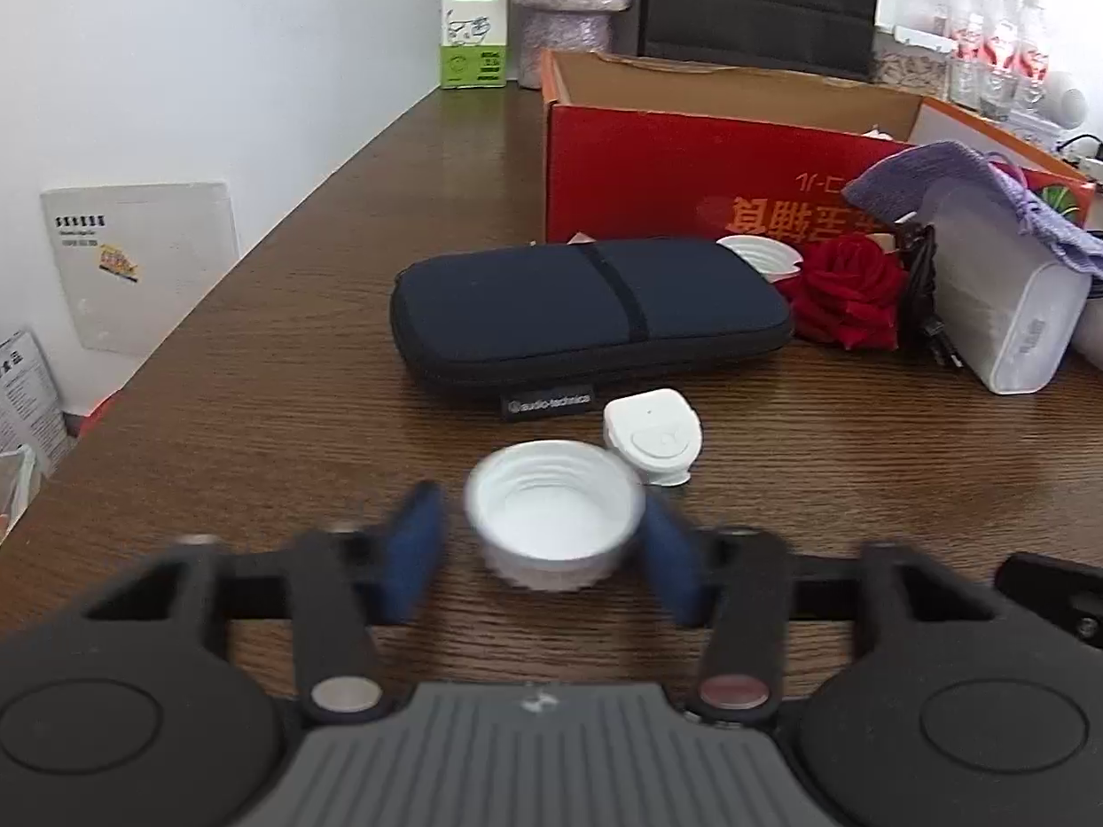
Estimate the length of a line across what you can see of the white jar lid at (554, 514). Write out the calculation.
Real size ≈ 3.7 cm
Edges: (554, 440), (554, 591)
Size in the image = 591 - 440 = 151 px
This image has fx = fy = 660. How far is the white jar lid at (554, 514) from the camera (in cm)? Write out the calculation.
Distance from the camera = focal length × real size / size in the image = 660 × 3.7 / 151 = 16.2 cm
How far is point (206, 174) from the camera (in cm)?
88.7
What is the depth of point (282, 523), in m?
0.167
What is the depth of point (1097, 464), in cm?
18.6
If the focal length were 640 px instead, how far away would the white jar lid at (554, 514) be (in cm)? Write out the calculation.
Distance from the camera = focal length × real size / size in the image = 640 × 3.7 / 151 = 15.7 cm
